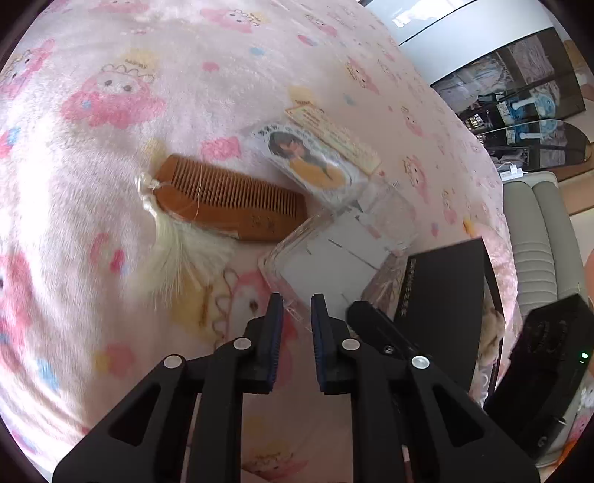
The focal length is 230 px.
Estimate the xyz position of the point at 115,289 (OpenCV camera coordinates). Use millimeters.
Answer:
(-101, 26, 97)

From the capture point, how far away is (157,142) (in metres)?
0.123

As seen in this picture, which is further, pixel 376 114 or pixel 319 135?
pixel 376 114

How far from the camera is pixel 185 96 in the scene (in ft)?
0.451

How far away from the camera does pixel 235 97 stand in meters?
0.164

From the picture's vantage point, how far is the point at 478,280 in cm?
18.0

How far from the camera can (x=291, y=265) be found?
15.8cm

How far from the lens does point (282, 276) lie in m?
0.156

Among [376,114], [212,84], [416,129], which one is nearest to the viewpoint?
[212,84]

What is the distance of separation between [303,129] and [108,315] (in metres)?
0.218

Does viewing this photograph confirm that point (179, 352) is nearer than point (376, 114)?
Yes

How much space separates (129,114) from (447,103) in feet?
6.613

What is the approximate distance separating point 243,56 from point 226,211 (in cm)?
18.0

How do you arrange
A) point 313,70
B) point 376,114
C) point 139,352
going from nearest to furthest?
1. point 139,352
2. point 313,70
3. point 376,114

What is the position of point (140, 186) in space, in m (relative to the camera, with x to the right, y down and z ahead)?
(-0.095, -0.035, 0.115)

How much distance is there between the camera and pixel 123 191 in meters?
0.107

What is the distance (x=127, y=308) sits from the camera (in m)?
0.099

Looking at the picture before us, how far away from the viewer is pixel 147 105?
11.9 cm

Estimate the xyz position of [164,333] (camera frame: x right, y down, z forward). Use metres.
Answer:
(-0.076, 0.053, 0.110)

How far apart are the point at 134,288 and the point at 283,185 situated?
131mm

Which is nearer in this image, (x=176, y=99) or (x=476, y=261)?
(x=176, y=99)

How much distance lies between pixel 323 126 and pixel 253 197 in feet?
0.410

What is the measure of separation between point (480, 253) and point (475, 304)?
6.3cm
